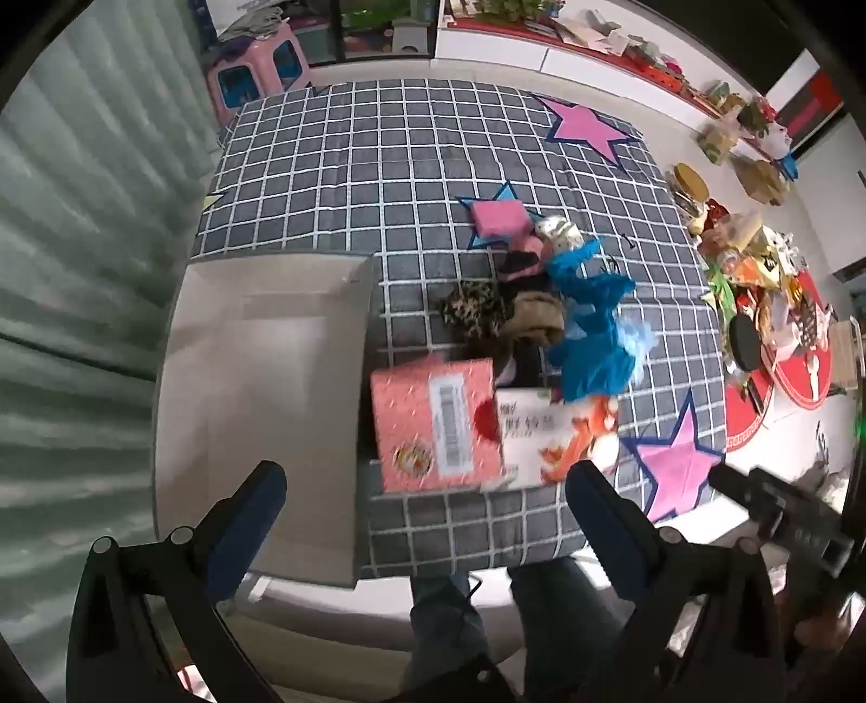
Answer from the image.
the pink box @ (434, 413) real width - 7.3 cm
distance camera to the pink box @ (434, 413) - 19.7 cm
